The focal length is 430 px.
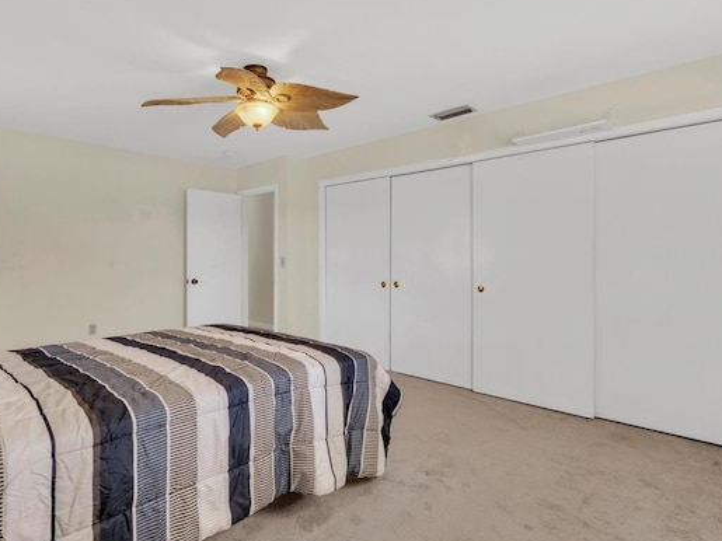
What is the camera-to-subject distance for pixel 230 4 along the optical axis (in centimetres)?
203

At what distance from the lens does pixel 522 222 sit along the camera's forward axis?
134 inches

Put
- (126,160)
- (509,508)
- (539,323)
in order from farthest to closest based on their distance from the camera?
1. (126,160)
2. (539,323)
3. (509,508)

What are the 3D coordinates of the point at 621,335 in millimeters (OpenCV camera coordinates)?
(1753, 442, 2999)

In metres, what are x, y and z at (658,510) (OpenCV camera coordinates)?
(1.32, 1.07, 1.98)

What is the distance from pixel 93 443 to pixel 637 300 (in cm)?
314

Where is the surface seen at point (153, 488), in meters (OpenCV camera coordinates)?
(-0.71, 0.74, 1.41)

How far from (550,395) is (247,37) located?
3.14 m

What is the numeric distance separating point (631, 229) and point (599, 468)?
1.54m

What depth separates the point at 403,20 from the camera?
2218 millimetres

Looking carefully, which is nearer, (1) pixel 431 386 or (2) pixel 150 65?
(2) pixel 150 65

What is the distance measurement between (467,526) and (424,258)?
2487 millimetres

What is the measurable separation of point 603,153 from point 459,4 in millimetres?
1584

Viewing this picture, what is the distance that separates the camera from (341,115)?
3581 mm

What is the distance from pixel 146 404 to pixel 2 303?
3.32 m

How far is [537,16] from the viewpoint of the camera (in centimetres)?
222

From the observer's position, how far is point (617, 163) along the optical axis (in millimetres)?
2991

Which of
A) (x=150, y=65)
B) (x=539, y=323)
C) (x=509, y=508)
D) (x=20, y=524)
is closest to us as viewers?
(x=20, y=524)

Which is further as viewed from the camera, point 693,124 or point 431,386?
point 431,386

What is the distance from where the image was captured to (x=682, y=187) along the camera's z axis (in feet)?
9.10

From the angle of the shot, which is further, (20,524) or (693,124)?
(693,124)

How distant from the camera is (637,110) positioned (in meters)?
2.92

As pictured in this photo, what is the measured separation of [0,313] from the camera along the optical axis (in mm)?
3664
